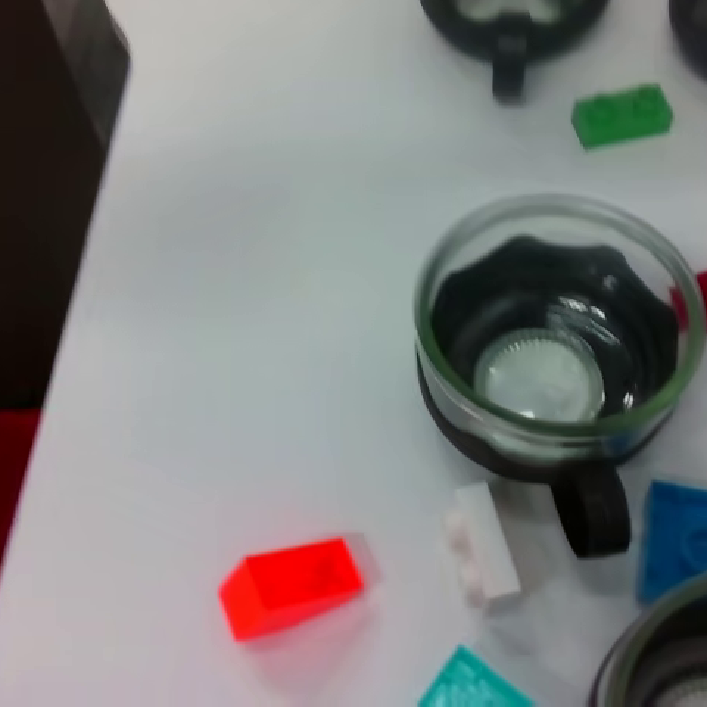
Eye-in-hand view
measured depth of the green block @ [607, 118]:
31.6cm.
the red block @ [280, 588] measured width:
1.9cm.
length estimate for the green block @ [607, 118]:
3.4cm.
the green block @ [607, 118] span across:
1.7cm.
max dimension of the red block @ [280, 588]:
3.6cm.
camera-to-red block @ [280, 588] distance:
22.9cm.
